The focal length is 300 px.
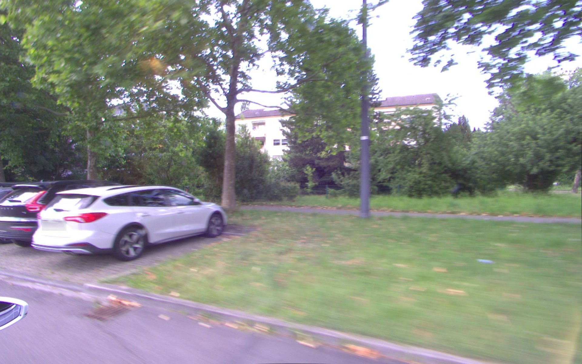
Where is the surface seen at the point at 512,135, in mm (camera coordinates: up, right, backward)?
(3179, 14065, -18918)

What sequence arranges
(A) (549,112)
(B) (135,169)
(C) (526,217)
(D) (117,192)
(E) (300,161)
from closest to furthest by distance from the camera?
(D) (117,192) → (C) (526,217) → (A) (549,112) → (E) (300,161) → (B) (135,169)

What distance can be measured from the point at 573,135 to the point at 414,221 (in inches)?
588

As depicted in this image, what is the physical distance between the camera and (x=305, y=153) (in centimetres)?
3156

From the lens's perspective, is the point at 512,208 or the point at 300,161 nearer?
the point at 512,208

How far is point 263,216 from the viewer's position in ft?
40.5

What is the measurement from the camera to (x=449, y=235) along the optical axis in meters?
7.15

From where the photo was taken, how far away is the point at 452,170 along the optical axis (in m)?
20.9

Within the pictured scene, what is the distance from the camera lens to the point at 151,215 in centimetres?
650

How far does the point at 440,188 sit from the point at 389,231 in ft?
43.3

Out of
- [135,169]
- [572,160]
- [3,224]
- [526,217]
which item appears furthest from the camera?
[135,169]

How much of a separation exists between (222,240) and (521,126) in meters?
20.7

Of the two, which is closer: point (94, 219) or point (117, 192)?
point (94, 219)

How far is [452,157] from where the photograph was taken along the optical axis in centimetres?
2005

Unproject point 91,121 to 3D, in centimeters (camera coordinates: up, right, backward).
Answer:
(243, -765, -1137)

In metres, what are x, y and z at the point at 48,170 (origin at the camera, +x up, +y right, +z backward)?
(1.58, -23.70, -29.08)

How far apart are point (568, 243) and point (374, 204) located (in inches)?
397

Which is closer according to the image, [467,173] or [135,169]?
[467,173]

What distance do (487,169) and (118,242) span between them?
21.3 m

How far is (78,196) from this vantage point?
5.79m

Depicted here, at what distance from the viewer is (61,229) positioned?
550 cm

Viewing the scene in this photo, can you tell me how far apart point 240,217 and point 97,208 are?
631 centimetres

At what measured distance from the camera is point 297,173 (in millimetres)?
29974
